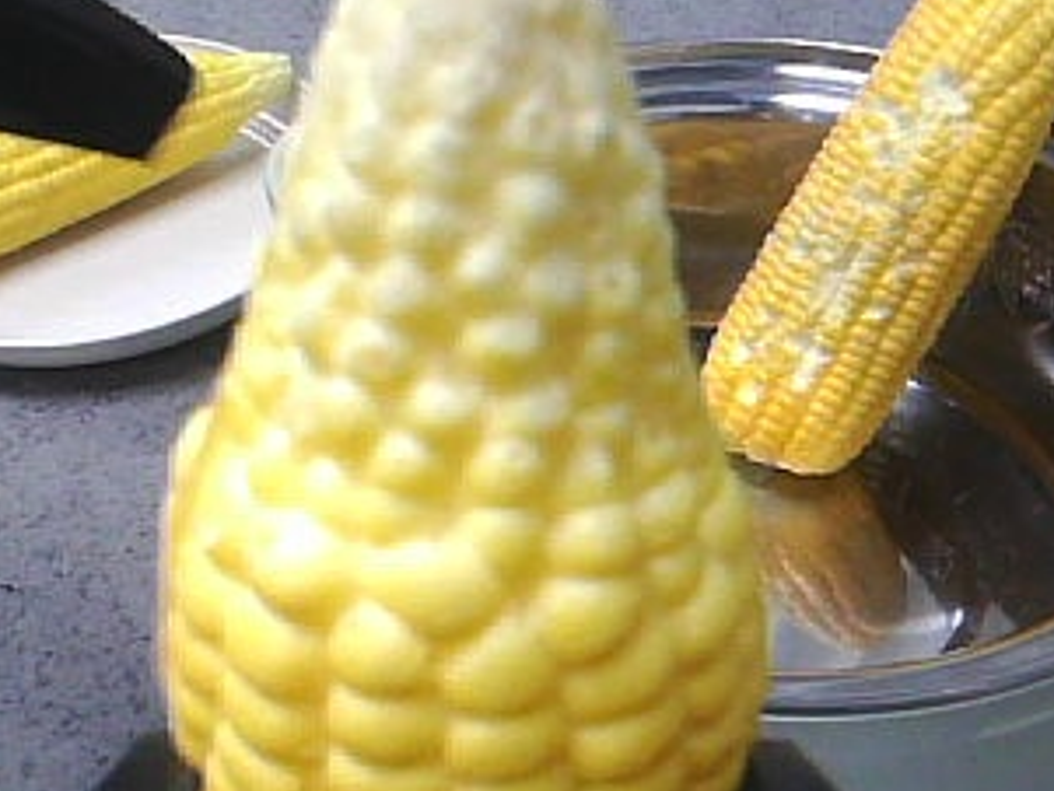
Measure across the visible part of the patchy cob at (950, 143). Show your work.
Real size ≈ 4.5 cm
Endpoints: (867, 92), (1019, 186)
Apparent size = sqrt((1019 - 867)^2 + (186 - 92)^2) = 179 px
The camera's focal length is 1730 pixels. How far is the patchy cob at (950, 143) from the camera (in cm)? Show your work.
Depth = focal length * real size / apparent size = 1730 * 4.5 / 179 = 43.5 cm
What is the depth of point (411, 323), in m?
0.095
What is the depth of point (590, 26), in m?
0.097
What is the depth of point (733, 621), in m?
0.106
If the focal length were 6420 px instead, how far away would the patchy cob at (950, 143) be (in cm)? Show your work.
Depth = focal length * real size / apparent size = 6420 * 4.5 / 179 = 161.4 cm
